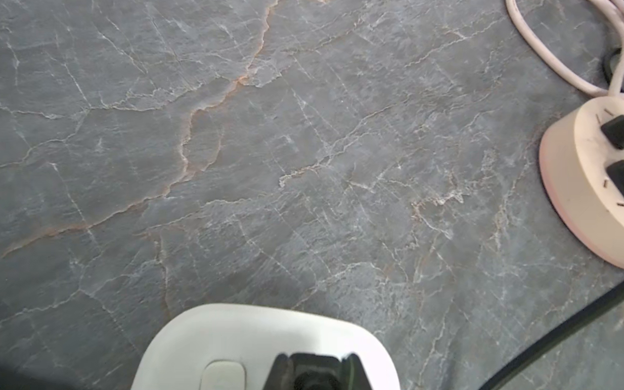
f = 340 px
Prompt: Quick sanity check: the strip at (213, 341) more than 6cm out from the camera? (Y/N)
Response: Y

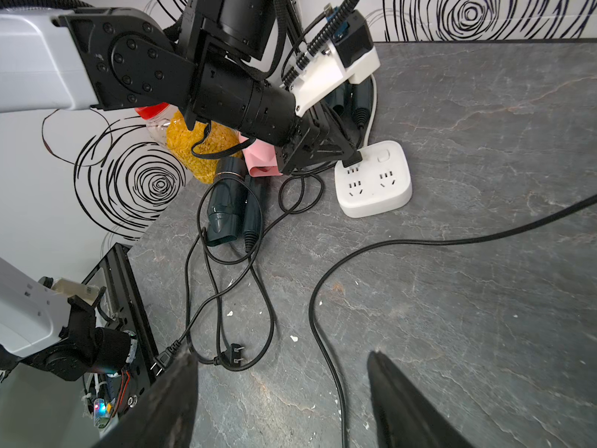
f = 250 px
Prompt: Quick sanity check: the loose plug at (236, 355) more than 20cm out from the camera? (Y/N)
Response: Y

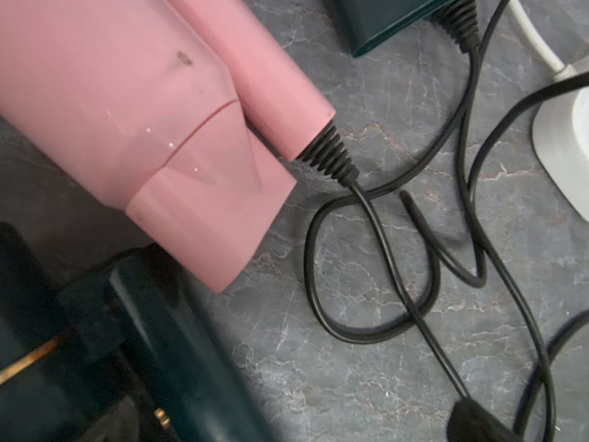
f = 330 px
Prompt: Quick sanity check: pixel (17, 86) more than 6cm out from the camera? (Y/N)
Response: Y

